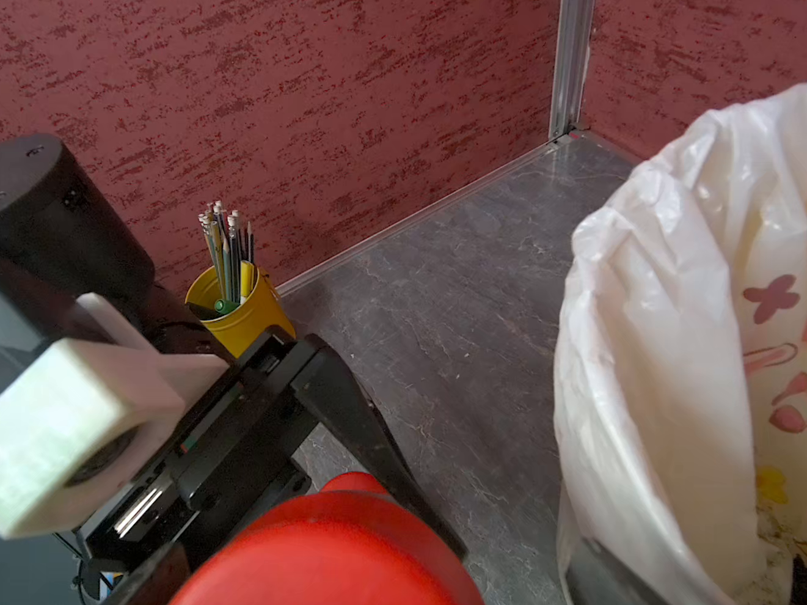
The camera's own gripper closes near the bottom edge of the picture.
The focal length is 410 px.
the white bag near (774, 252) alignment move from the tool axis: right by 0.180 m, up by 0.036 m
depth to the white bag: 0.186 m
